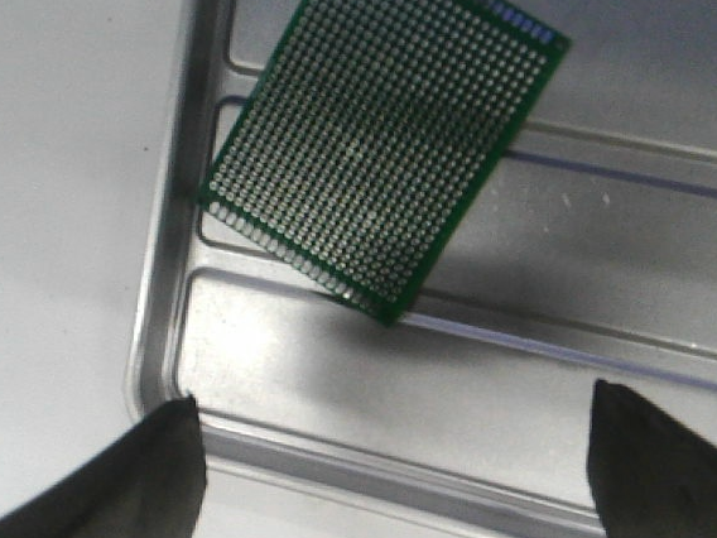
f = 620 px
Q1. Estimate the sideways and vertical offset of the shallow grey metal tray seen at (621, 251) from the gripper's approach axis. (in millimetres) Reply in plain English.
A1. Aligning the claw with the shallow grey metal tray seen at (621, 251) in the tool frame takes 54 millimetres right and 22 millimetres up.

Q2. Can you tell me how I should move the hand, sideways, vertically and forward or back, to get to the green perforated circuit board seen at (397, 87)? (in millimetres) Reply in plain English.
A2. The displacement from the fingertips to the green perforated circuit board in the end-effector frame is 0 millimetres left, 59 millimetres up and 59 millimetres forward.

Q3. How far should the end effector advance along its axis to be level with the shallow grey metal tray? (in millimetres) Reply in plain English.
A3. Counting only the direction the gripper points, the shallow grey metal tray is ahead of the jaw tips by 44 millimetres.

